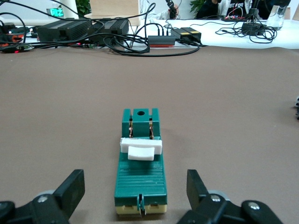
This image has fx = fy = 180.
Operator: Does pixel (242,104) appear closer to the camera than the load switch near (141,180) in this picture? Return a boolean.
Robot: False
Operator: Length of the straight line joining the load switch near (141,180) and pixel (156,203)? Reply in plain English.
Robot: It comes to 22 millimetres.
Operator: How far back from the lens is pixel (160,156)? Reply in plain English.
Robot: It's about 177 millimetres away.
Operator: Compare the depth of pixel (28,182) and pixel (25,139); which is closer to the camera? Reply in plain English.
Robot: That's pixel (28,182).
